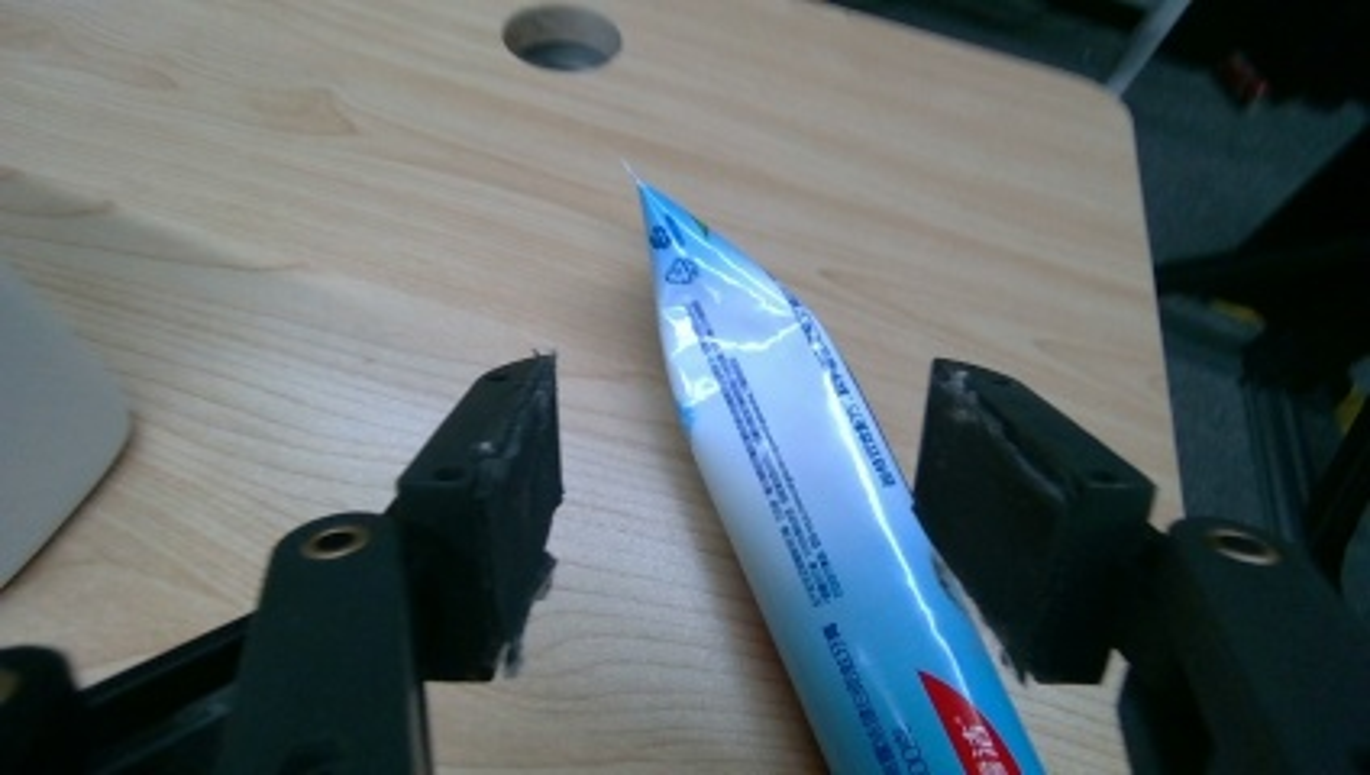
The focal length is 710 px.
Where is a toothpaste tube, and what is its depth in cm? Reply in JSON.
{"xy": [874, 631], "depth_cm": 14.1}
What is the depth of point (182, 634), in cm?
15.6
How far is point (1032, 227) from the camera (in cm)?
26.7
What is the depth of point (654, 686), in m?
0.16
